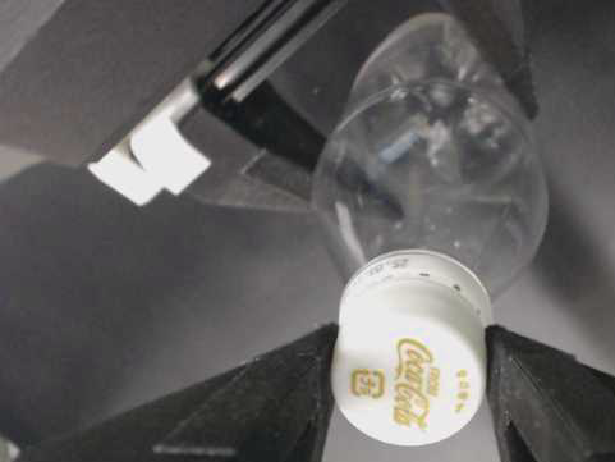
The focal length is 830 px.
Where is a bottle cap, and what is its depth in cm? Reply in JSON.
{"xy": [416, 310], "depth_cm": 15.7}
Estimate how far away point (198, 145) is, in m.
0.237
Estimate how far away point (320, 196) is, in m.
0.226
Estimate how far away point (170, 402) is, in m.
0.105
